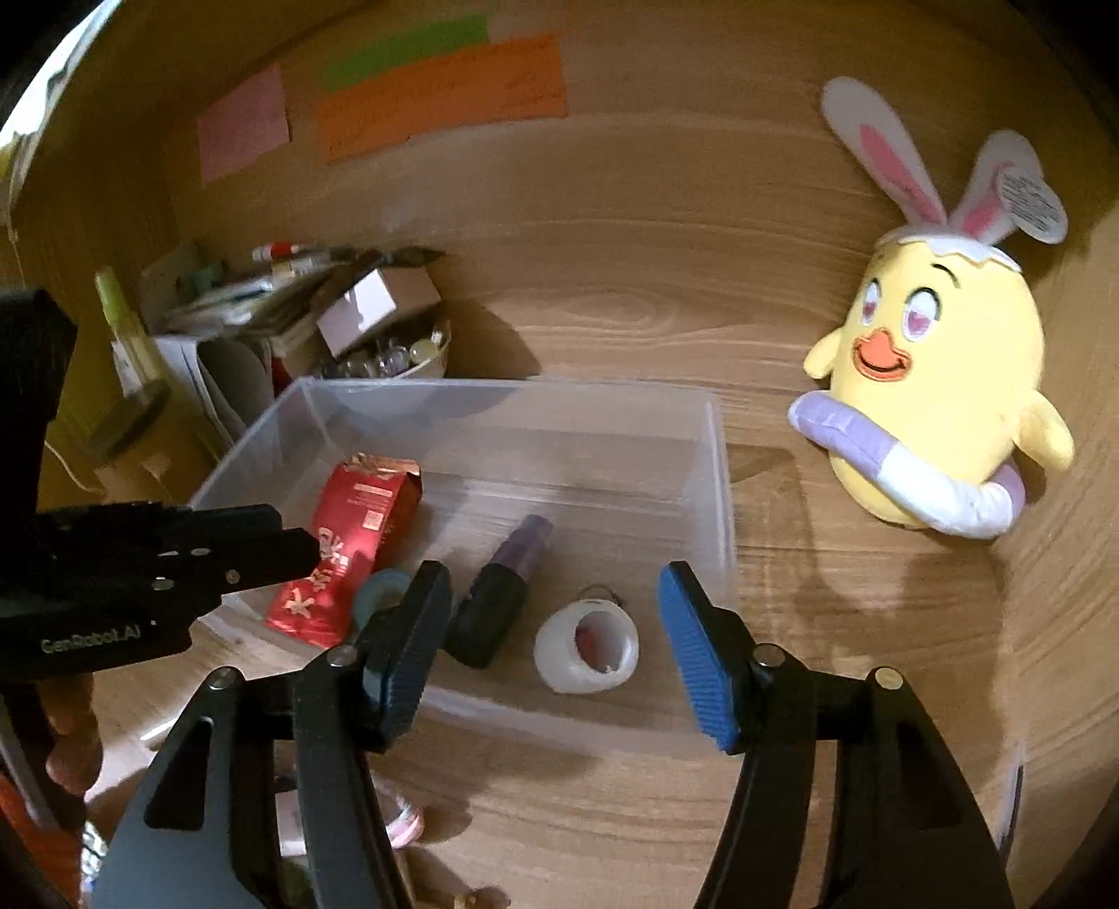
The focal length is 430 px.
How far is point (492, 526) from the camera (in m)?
0.25
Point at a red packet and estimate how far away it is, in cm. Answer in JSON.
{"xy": [371, 496], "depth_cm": 23.4}
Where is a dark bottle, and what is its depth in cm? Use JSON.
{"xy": [491, 607], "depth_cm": 18.1}
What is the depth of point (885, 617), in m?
0.17
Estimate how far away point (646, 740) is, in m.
0.15
